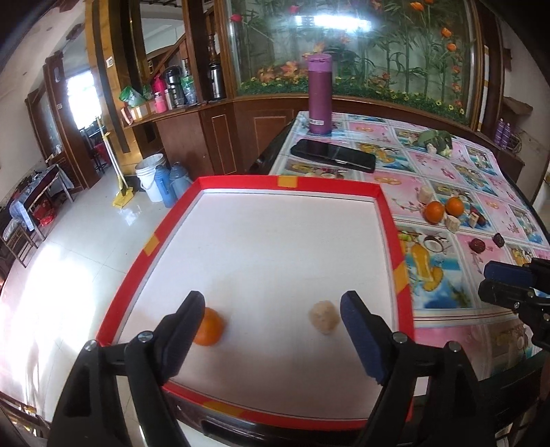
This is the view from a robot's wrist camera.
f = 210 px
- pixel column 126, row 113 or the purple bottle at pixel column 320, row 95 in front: the purple bottle at pixel column 320, row 95
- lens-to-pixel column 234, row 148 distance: 1491 millimeters
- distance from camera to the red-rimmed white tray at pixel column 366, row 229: 232 millimeters
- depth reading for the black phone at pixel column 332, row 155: 374 millimeters
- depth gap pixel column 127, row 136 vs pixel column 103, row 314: 513 millimeters
